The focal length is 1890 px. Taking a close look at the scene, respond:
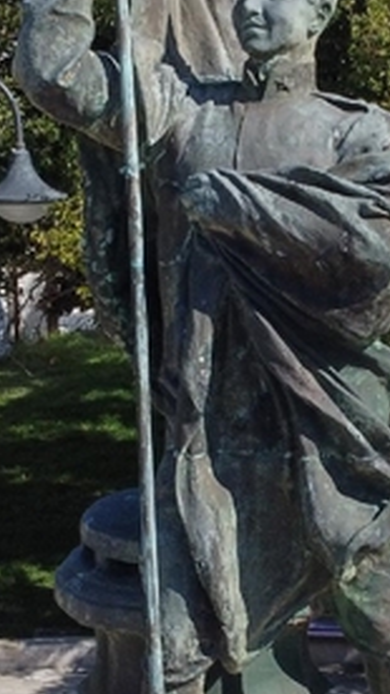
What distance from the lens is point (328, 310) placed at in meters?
4.39

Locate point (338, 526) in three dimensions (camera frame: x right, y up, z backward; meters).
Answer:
(0.34, -0.42, -4.44)

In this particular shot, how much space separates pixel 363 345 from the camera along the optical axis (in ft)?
14.7

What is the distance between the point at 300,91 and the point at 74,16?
589 mm

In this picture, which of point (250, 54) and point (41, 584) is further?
point (41, 584)

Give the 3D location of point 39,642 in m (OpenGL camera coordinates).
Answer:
(-1.03, -1.95, -12.44)

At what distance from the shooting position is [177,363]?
4.61 metres

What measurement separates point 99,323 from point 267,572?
908mm

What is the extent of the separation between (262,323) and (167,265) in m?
0.40

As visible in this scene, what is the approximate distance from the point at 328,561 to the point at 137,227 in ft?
3.01

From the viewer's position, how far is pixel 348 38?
11144 mm

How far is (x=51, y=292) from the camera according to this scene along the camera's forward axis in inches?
543

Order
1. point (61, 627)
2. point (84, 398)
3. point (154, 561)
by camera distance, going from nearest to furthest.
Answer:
point (154, 561), point (61, 627), point (84, 398)

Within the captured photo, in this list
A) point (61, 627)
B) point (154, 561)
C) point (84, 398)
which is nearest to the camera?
point (154, 561)

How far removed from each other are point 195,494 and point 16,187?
631cm

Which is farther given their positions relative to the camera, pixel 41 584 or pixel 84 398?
pixel 84 398

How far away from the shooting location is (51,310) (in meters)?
14.1

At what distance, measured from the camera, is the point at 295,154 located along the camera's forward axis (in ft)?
14.9

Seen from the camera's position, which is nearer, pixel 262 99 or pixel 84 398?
pixel 262 99

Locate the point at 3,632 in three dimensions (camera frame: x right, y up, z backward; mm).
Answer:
(-1334, -1992, -13165)

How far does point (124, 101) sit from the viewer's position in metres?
4.33

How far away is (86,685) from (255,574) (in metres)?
0.72

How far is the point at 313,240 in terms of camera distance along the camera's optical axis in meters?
4.31
